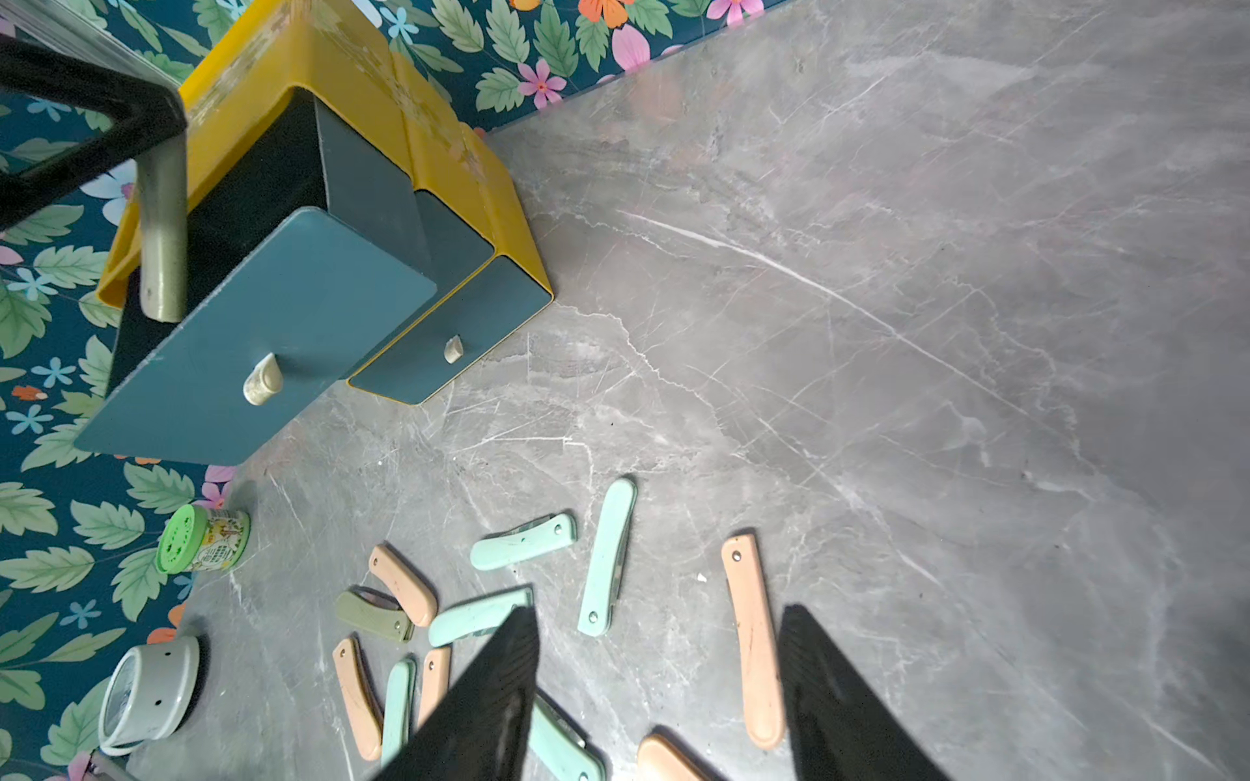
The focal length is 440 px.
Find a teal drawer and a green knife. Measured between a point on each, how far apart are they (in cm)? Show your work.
Teal drawer: at (501, 297), depth ≈ 38.2 cm
Green knife: at (536, 538), depth ≈ 33.2 cm
Offset in the image plane ≈ 18.5 cm
Depth offset = 38.2 - 33.2 = 5.0 cm
Distance = √(offset in the image plane² + depth offset²) = √(18.5² + 5.0²) = 19.2 cm
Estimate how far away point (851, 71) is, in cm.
35.7
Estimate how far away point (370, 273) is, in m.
0.218
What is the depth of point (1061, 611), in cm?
20.5
